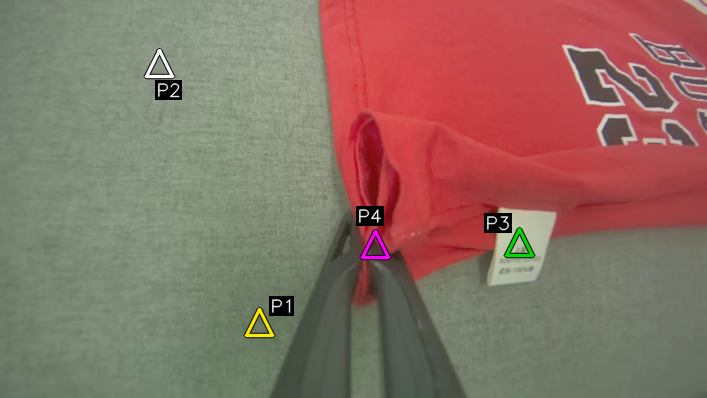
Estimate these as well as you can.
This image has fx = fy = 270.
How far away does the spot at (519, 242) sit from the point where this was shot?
Around 10.8 cm.

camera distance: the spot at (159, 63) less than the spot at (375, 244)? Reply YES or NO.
NO

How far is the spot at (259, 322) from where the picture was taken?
About 9.1 cm from the camera.

